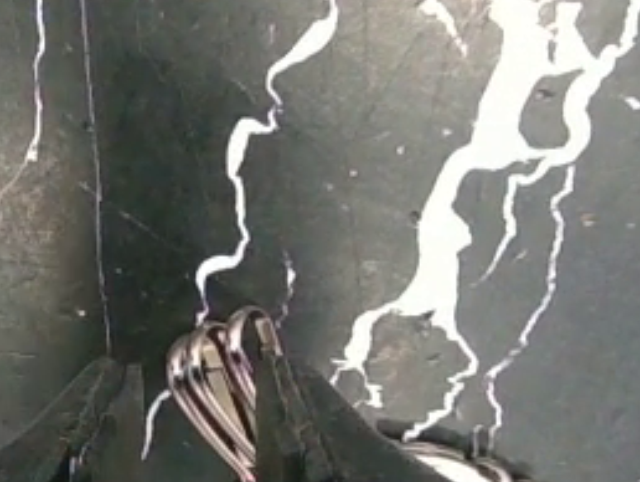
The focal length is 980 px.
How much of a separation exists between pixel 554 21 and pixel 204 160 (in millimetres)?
61

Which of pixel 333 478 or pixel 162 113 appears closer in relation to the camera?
pixel 333 478

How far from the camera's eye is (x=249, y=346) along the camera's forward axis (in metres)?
0.171

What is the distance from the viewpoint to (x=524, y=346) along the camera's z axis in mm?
179

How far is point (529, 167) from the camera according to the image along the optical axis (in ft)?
0.557

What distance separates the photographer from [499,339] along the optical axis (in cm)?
17.8

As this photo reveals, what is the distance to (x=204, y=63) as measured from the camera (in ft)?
0.517

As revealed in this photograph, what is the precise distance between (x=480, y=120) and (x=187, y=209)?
0.168 feet

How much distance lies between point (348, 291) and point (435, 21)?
0.048 m

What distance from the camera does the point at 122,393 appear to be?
13.9 cm

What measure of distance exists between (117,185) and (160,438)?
0.157 ft

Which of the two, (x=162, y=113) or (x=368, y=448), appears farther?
(x=162, y=113)

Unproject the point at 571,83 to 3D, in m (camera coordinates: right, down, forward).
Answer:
(0.041, -0.026, 0.166)

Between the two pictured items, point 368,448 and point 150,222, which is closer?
point 368,448

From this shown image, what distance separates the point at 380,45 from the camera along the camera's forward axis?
160mm

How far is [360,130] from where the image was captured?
0.164m

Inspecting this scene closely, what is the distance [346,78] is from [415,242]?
0.102 feet

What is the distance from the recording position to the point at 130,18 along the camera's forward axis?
154mm

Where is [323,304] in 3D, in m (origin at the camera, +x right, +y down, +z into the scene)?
(0.000, 0.011, 0.172)

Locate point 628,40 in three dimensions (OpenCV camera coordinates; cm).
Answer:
(5.0, -3.3, 16.5)
